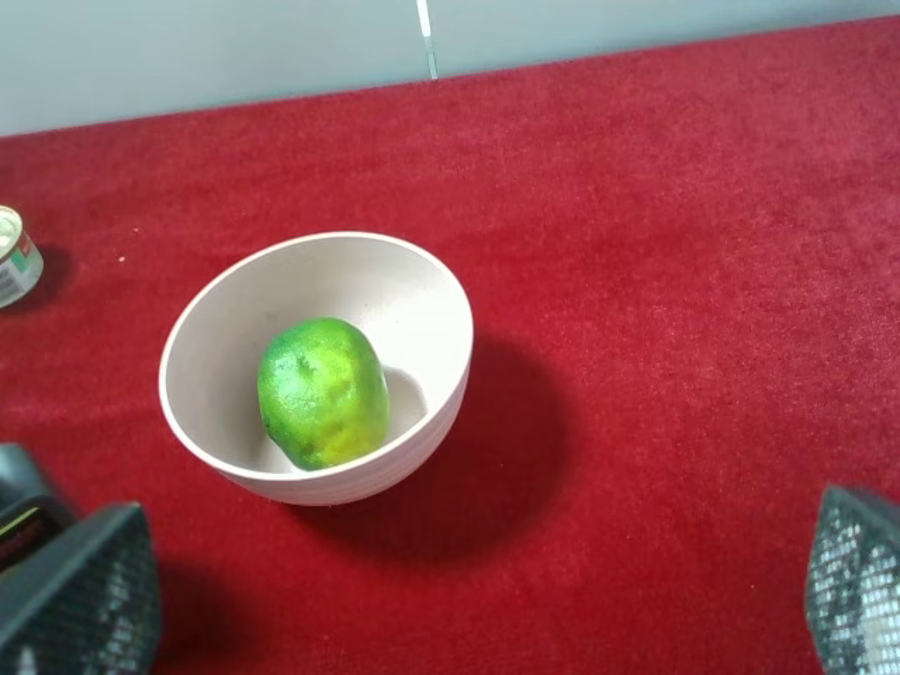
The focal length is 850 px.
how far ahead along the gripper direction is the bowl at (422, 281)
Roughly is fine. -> 32 centimeters.
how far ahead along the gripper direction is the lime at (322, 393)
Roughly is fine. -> 26 centimeters.
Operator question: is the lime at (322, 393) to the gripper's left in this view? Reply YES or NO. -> YES.
